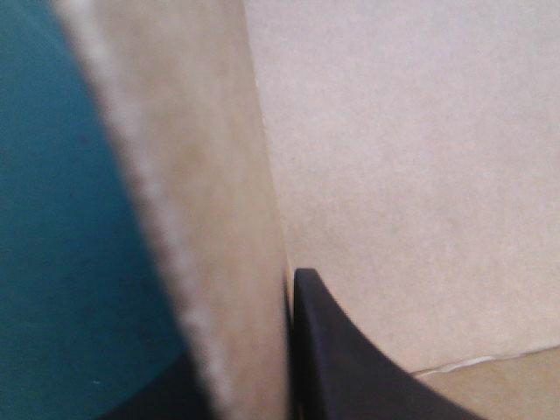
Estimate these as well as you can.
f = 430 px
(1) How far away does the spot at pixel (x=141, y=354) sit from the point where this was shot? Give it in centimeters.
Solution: 15.6
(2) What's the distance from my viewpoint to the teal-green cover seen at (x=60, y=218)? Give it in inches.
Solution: 5.7
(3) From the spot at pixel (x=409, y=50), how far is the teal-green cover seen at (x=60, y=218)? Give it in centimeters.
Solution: 12.8
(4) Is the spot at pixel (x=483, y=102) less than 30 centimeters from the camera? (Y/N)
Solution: Y
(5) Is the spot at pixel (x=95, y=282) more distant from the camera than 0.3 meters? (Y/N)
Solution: N
